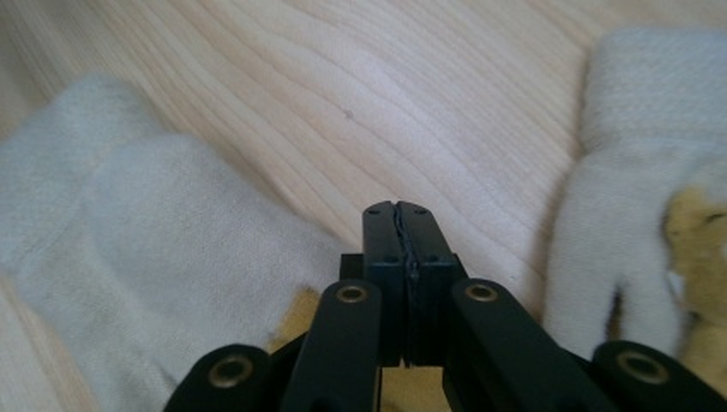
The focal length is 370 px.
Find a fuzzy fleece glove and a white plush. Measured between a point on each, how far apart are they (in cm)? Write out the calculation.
Fuzzy fleece glove: pixel (655, 115), depth ≈ 13.0 cm
White plush: pixel (160, 261), depth ≈ 11.6 cm
Difference in the image plane ≈ 17.4 cm
Depth difference = 13.0 - 11.6 = 1.4 cm
Distance = √(difference in the image plane² + depth difference²) = √(17.4² + 1.4²) = 17.5 cm
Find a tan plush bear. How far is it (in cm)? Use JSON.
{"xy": [698, 217], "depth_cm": 11.9}
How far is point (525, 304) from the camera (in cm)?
13.5
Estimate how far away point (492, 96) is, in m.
0.16
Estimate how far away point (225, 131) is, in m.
0.16
